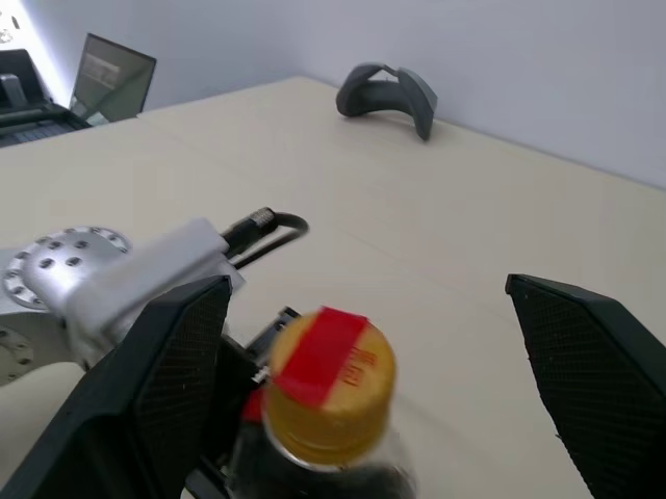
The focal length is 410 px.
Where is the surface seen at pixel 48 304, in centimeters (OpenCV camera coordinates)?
(-12.5, 2.4, 17.8)

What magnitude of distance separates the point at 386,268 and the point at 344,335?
28.7 centimetres

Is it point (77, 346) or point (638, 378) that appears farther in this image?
point (77, 346)

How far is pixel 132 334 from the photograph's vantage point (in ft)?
0.228

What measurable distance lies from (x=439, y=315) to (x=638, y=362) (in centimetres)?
28.3

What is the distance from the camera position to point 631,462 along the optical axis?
6.3cm

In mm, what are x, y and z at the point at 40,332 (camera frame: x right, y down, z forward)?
(-136, 39, 188)

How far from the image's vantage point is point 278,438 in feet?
0.333

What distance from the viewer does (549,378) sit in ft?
0.278

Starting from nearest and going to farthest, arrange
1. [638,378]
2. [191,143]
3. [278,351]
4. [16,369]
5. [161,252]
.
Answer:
[638,378], [278,351], [161,252], [16,369], [191,143]

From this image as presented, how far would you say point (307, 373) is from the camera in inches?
3.66

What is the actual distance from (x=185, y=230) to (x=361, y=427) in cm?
9.3

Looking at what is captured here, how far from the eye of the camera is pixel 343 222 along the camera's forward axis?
1.436ft

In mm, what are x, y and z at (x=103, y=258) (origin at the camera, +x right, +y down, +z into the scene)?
(-109, 4, 194)

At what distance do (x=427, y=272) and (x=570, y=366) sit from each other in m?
0.307

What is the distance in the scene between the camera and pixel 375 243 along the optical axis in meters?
0.412

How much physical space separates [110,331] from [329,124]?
1.903 feet

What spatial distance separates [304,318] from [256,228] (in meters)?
0.085

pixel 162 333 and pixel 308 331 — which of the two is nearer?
pixel 162 333

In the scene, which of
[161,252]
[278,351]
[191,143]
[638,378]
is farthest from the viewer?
[191,143]

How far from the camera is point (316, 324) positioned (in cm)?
10.3

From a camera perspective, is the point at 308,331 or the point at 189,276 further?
the point at 189,276

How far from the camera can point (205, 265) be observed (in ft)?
0.476
